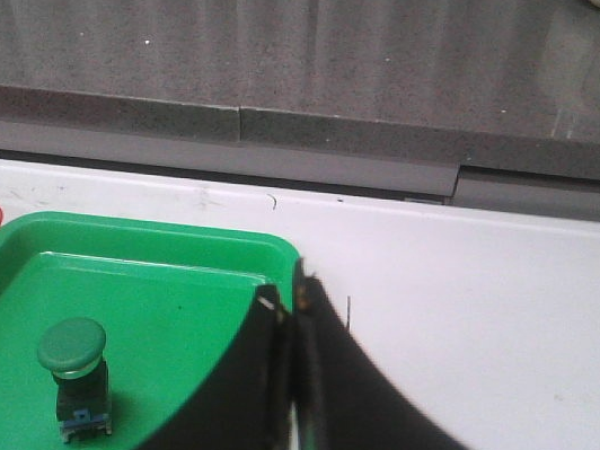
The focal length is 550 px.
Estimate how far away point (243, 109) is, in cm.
54.8
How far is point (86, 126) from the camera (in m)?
0.586
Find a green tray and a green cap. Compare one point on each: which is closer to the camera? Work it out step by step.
Green tray: at (168, 288), depth ≈ 46.6 cm
Green cap: at (71, 346), depth ≈ 32.0 cm
Depths: 32.0 < 46.6
Closer to the camera: green cap
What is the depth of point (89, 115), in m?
0.576
